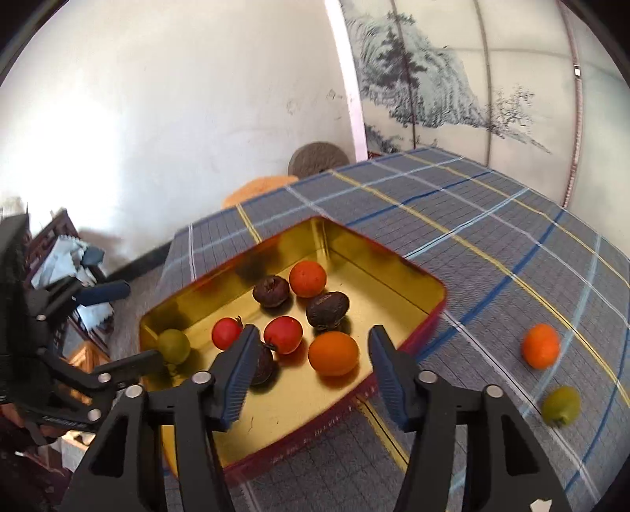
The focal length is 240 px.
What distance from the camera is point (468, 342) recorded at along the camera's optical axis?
0.17 metres

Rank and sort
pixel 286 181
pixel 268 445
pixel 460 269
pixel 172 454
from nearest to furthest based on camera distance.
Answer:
pixel 268 445, pixel 172 454, pixel 460 269, pixel 286 181

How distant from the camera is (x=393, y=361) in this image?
81 millimetres

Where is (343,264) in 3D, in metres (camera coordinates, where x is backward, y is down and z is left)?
(-0.277, -0.004, -0.035)

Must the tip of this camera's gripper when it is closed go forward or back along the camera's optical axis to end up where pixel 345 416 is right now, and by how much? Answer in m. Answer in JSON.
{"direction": "forward", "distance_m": 0.024}

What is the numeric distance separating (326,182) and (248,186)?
25.93 inches

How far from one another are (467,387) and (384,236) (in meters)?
0.21

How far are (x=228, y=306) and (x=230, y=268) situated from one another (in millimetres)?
46

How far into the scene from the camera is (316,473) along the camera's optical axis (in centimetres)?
12.3

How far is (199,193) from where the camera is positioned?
4.847 ft

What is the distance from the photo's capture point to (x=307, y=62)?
1203 millimetres

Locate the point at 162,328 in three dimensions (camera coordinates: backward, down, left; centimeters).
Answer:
(-21.9, 6.5, 16.2)

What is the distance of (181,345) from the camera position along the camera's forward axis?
198 millimetres

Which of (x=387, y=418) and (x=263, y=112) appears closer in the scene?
(x=387, y=418)

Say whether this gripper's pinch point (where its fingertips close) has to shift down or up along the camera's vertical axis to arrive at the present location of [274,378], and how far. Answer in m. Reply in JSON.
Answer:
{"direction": "down", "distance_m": 0.057}

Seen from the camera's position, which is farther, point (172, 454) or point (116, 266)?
point (116, 266)

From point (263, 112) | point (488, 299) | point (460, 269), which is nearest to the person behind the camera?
point (488, 299)

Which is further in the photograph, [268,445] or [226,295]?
[226,295]

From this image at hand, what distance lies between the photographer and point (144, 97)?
942 mm

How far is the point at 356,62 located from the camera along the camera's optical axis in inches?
46.69

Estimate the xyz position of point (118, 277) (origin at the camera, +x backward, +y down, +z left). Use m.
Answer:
(-1.461, 0.077, 1.532)

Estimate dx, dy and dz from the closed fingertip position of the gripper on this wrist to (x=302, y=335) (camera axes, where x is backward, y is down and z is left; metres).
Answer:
(-0.089, 0.026, 0.011)

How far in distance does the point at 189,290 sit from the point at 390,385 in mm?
216

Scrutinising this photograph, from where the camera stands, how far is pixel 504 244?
25.2 cm

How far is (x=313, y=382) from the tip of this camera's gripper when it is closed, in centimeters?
7.6

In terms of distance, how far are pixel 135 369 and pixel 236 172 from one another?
63.29 inches

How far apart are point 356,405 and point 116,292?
8.94 inches
